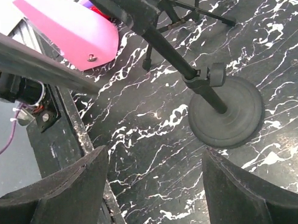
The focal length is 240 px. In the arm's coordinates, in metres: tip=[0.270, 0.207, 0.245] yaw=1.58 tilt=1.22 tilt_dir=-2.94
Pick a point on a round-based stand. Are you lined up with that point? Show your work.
Round-based stand: at (227, 113)
Where the gripper would land if lowered vertically: (229, 177)
Error right in the image ≈ 0.010 m
Error up in the image ≈ 0.089 m
Image right, in the arm's axes = (cos(yaw), sin(yaw)) = (cos(1.58), sin(1.58)) = (-0.009, 1.000)
Image up, in the arm's axes = (-sin(yaw), cos(yaw)) = (-1.000, -0.009)
Move = error right * image right + error up * image up = 0.010 * (-0.009, 1.000) + 0.089 * (-1.000, -0.009) = (-0.089, 0.009) m
Goal = tip + move = (0.270, 0.207) + (-0.089, 0.009) = (0.181, 0.216) m
Distance to move = sqrt((-0.089)^2 + 0.009^2) = 0.089 m
Lined up (within 0.02 m)? 0.089 >= 0.02, so no
